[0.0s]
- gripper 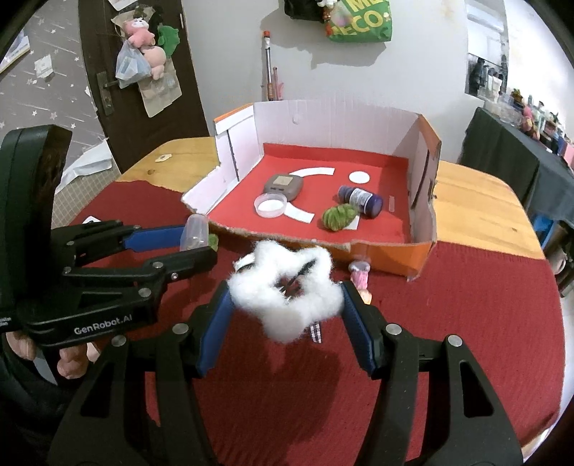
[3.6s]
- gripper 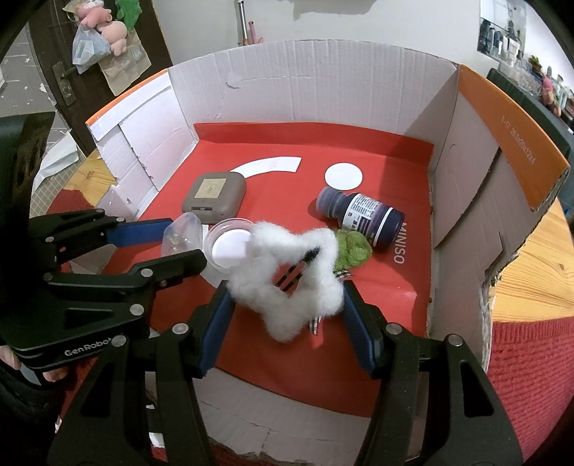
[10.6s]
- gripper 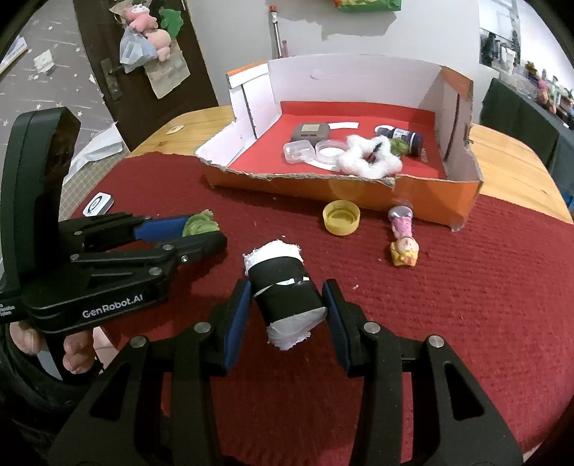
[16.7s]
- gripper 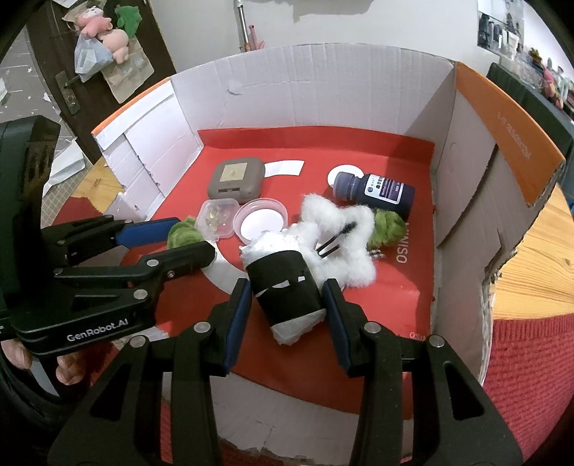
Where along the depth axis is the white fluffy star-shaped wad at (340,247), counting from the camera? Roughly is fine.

124 mm

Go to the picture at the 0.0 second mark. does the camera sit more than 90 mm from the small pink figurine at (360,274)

yes

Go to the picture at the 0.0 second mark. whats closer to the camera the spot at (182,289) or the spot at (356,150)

the spot at (182,289)

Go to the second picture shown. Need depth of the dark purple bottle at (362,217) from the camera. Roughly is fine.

128 mm

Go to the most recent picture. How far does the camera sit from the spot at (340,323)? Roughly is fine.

80 mm

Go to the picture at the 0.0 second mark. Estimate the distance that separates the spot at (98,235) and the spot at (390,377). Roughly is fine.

194 mm

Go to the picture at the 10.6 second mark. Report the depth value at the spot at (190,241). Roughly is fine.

133 mm

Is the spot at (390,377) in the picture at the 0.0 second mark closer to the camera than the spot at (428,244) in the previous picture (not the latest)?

yes

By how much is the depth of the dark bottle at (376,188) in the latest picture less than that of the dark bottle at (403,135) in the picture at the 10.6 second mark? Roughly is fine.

78 mm

